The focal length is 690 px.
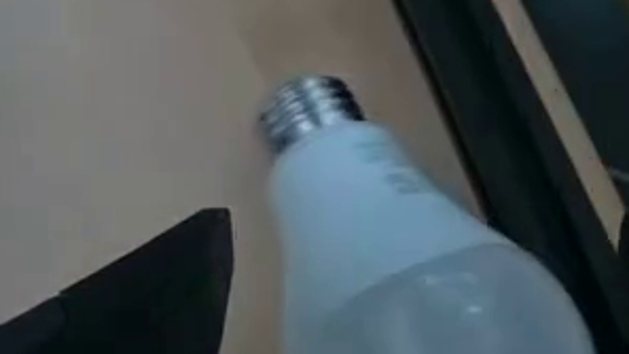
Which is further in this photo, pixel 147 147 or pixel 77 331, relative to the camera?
pixel 147 147

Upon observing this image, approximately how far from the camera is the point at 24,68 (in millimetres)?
184

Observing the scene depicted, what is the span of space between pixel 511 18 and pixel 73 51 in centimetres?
11.4

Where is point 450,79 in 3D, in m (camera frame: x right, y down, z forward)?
(0.033, -0.024, 0.165)

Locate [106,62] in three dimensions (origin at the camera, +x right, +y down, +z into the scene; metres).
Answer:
(-0.054, -0.030, 0.183)

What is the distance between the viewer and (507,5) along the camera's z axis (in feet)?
0.541

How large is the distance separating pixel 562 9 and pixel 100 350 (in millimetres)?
145

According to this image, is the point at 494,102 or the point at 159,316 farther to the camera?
the point at 494,102

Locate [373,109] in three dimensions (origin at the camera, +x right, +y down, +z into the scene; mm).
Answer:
(15, -17, 174)

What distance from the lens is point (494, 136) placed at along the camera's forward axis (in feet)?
0.524

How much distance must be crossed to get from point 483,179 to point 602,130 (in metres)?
0.031

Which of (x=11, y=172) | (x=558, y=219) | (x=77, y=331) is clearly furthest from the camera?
(x=11, y=172)

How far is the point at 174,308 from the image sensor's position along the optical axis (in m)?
0.086

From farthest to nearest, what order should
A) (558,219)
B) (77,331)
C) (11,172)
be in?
(11,172), (558,219), (77,331)

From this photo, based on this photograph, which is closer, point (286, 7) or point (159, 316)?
point (159, 316)

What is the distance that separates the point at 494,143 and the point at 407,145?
22mm

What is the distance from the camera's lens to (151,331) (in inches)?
3.13

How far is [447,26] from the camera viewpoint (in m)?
0.169

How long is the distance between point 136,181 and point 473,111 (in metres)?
0.084

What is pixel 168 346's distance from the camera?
0.085m

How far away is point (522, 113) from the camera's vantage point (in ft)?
0.521

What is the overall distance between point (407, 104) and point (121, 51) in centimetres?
7.7

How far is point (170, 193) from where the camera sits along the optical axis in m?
0.171
